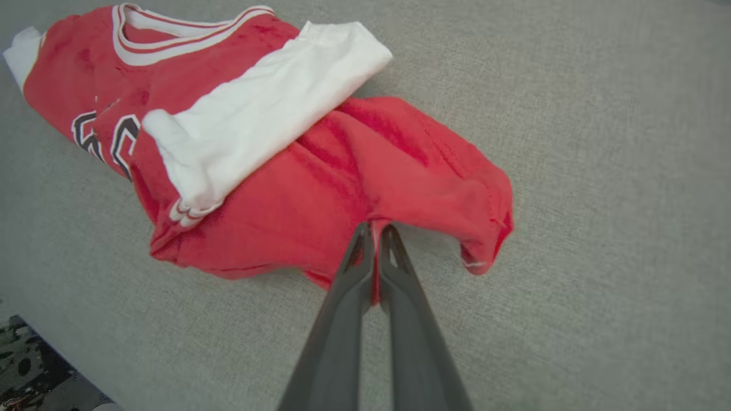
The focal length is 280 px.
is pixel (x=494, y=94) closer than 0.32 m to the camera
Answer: Yes.
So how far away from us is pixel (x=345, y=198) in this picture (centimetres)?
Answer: Looks like 14.0 cm.
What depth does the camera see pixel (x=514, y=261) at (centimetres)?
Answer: The depth is 15.8 cm.
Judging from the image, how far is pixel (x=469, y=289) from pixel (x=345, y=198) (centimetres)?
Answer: Around 8.6 cm, point to point.
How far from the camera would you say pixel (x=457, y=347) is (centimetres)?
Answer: That's 14.9 cm.
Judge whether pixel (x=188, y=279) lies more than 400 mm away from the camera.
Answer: No.
